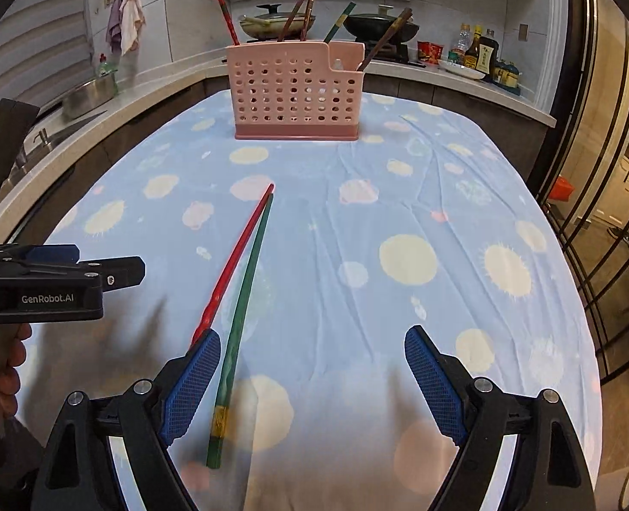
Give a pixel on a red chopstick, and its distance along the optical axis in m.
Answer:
(232, 261), 0.204 m

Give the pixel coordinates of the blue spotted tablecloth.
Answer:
[397,214]

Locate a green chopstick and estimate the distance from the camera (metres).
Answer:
(243, 299), 0.183 metres

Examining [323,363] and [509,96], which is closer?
[323,363]

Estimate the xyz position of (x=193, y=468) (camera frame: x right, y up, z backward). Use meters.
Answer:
(-0.070, -0.122, -0.104)

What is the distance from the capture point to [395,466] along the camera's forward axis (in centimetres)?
10.9

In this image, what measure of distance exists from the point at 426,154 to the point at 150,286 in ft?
1.211

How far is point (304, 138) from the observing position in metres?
0.353

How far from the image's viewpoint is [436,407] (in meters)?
0.078

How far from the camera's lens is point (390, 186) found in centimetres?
27.7

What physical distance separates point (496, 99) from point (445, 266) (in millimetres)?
852

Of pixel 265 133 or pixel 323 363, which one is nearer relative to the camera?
pixel 323 363

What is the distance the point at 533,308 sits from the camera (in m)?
0.173

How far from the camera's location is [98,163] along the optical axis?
428 mm

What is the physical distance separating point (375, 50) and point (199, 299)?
347 millimetres

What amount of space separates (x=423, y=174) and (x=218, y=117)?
378mm

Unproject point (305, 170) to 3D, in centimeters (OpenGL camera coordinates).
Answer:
(-1.0, 9.6, -29.3)

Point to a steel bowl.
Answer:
[86,95]

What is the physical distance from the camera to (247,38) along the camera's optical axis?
1052 millimetres

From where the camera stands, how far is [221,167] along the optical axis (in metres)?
0.303

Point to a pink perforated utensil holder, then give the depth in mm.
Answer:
(296,95), 308 mm

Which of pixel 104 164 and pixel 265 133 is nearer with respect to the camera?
pixel 265 133
